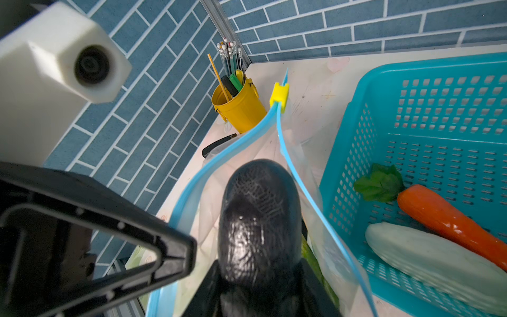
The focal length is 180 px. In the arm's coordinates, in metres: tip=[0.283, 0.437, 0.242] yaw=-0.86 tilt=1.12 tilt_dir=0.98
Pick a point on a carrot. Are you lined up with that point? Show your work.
Carrot: pixel (419, 201)
Going straight down, the gripper lands at: (255, 268)
Error right in the image ≈ 0.130 m
Error up in the image ≈ 0.076 m
Image right, in the arm's axes = (cos(yaw), sin(yaw)) = (cos(-0.86), sin(-0.86)) = (0.652, -0.758)
Image up, in the arm's axes = (-sin(yaw), cos(yaw)) = (0.758, 0.652)
Move = error right * image right + error up * image up = 0.130 * (0.652, -0.758) + 0.076 * (0.758, 0.652) = (0.142, -0.049) m
New position = tip + move = (0.283, 0.437) + (0.142, -0.049) = (0.425, 0.388) m
Distance to move = sqrt(0.142^2 + (-0.049)^2) = 0.150 m
Lined up (within 0.02 m)? 0.150 >= 0.02, so no
